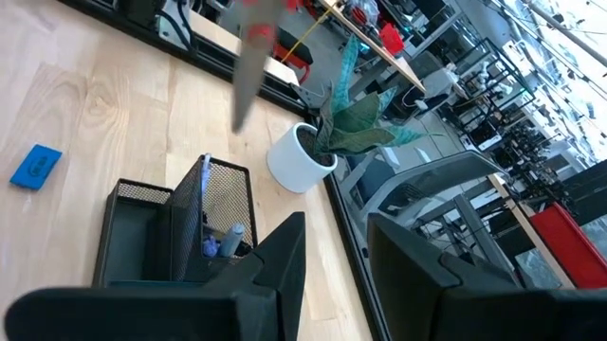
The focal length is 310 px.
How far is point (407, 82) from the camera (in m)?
3.094
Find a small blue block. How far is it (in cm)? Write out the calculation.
Pixel: (36, 166)
Endpoints: (24, 186), (47, 148)
Size in pixels = √((47 - 24)² + (186 - 148)²) = 44 px
True size ≈ 4.0 cm
Distance from the camera = focal length × true size / size in pixels = 310 × 4.0 / 44 = 28.2 cm
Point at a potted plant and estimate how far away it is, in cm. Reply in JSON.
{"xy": [348, 134], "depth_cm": 41.2}
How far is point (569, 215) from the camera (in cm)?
207.1
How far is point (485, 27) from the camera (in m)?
4.529
